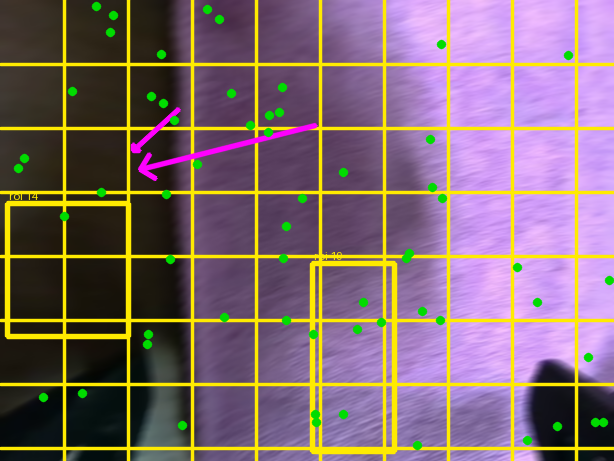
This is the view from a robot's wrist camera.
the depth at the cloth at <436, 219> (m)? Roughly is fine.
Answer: 0.14 m.
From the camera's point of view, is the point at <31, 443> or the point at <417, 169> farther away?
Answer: The point at <417, 169> sits farther back.
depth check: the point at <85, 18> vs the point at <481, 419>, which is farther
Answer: The point at <481, 419>, by depth.
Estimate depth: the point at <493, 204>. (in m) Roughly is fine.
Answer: It's roughly 0.15 m from the lens.
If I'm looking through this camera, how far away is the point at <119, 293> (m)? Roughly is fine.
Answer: 0.10 m from the camera.
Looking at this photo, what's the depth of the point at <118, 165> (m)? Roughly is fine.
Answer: The depth is 0.09 m.
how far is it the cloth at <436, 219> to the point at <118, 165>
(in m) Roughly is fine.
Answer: My estimate is 0.10 m.
